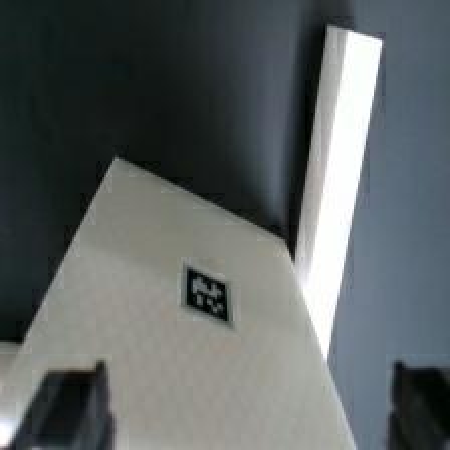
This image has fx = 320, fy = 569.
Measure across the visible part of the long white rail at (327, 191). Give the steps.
Real span: about 3.4 cm
Edge pixels: (304, 188), (353, 196)
Span in pixels = sqrt((353 - 304)^2 + (196 - 188)^2) = 50 px
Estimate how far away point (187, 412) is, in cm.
10.0
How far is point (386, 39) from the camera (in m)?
0.204
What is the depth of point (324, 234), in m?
0.196
